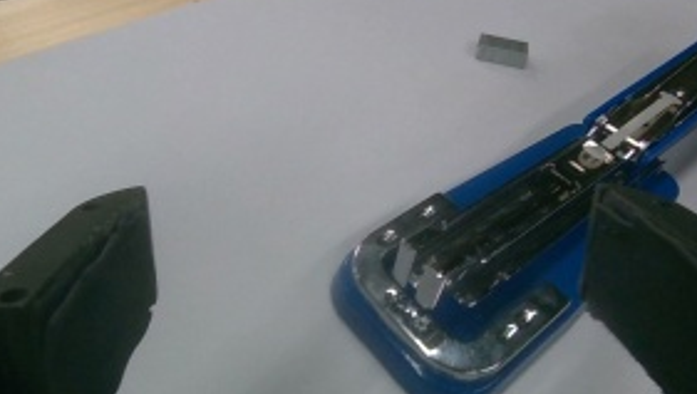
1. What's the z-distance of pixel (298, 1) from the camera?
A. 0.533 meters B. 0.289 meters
B. 0.289 meters
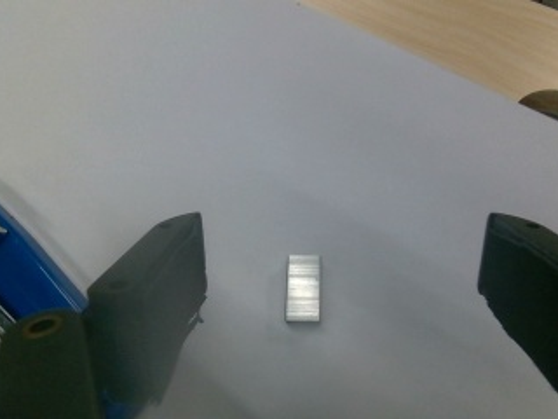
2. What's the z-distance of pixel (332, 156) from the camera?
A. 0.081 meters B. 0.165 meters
B. 0.165 meters
